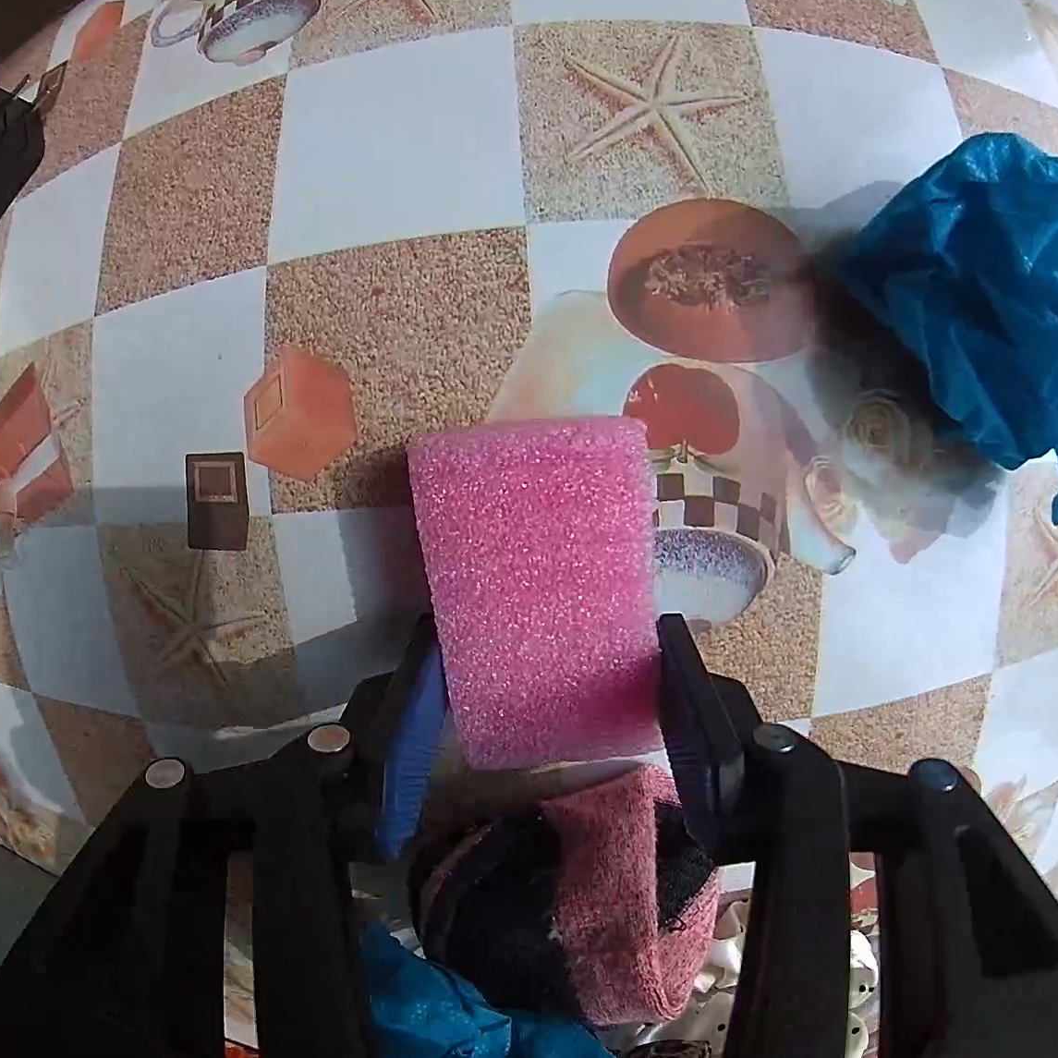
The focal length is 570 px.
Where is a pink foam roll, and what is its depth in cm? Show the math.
Location: (535, 513)
Opposite edges: (432, 604), (652, 577)
Apparent size = √((652 - 432)² + (604 - 577)²) = 222 px
True size ≈ 4.1 cm
Distance = focal length · true size / apparent size = 570 · 4.1 / 222 = 10.5 cm
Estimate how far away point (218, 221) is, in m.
0.127
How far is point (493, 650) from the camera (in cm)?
10.5
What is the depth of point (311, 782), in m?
0.066
